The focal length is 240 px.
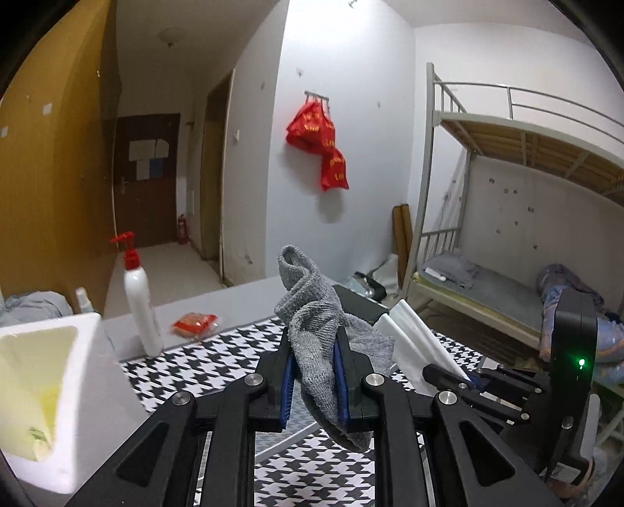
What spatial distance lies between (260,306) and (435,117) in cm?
135.8

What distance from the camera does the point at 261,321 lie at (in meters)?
0.453

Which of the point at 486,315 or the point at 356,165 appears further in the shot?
the point at 356,165

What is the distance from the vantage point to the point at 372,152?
5.783 feet

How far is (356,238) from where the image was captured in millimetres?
1973

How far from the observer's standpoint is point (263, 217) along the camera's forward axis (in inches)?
55.54

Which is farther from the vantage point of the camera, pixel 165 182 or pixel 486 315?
pixel 165 182

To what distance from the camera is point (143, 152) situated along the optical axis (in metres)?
2.517

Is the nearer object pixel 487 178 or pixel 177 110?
pixel 487 178

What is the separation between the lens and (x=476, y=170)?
1673 mm

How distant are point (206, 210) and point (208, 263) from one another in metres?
0.628

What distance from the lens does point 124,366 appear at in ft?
0.908

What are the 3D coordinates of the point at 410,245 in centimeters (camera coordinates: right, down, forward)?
(98.1, -26.9, 231.1)

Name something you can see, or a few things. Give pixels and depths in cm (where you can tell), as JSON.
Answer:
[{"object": "houndstooth tablecloth", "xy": [218, 351], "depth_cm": 35.8}, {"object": "white foam box", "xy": [84, 351]}, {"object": "grey sock", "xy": [318, 324], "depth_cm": 10.7}, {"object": "white pump bottle", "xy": [139, 308], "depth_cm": 27.8}]

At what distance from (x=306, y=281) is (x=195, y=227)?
3.219 metres

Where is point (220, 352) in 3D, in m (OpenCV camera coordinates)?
(-0.153, 0.133, 0.357)

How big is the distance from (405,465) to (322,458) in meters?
0.230

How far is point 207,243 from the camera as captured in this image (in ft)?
8.656
